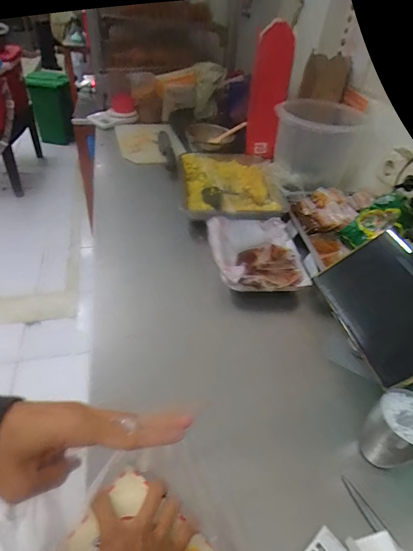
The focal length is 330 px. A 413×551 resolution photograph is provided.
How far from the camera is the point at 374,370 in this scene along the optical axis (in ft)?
1.885

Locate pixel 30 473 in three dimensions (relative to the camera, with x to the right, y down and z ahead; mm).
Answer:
(-122, 138, 228)

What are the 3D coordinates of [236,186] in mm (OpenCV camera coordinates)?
(96, -286, 1060)

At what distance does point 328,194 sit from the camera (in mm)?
938

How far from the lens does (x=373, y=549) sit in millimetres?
386

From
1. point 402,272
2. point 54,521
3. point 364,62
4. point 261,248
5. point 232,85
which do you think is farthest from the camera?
point 232,85

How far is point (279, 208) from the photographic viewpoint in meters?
0.883

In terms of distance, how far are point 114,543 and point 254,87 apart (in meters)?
1.145

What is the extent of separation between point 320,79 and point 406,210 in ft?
1.805

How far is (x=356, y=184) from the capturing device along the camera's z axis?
106.0cm

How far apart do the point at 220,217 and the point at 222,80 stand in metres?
0.923

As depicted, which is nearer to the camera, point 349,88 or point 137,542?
point 137,542

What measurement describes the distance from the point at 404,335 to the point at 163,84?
4.997 ft

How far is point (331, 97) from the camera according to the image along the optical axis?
1091 millimetres

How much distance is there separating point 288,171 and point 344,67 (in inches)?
16.39

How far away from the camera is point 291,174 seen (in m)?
0.957

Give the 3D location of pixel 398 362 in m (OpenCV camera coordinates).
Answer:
(0.326, 0.149, 0.558)

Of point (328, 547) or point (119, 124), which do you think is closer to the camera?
point (328, 547)

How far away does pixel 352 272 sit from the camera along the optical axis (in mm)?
629

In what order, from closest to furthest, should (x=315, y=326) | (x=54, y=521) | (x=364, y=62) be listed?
(x=54, y=521), (x=315, y=326), (x=364, y=62)

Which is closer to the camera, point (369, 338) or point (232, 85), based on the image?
point (369, 338)

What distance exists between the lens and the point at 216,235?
0.758 metres

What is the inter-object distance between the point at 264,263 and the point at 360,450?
388mm
